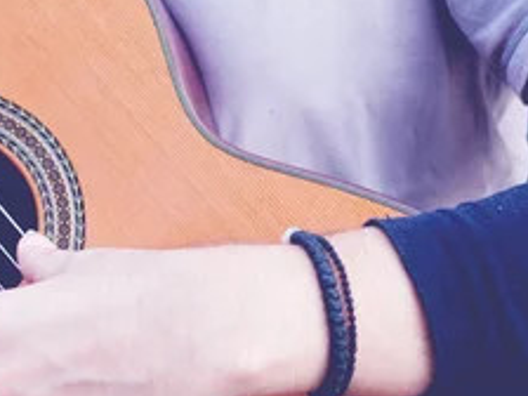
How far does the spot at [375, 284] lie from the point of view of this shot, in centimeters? Around 57.8 cm.
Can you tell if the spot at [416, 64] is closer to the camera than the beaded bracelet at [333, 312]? Nope.
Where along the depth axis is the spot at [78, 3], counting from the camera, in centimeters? Around 64.9 cm.
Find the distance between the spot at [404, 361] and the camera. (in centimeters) Around 57.8 cm.
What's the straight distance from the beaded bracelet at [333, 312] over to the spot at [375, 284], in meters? Around 0.021 m.
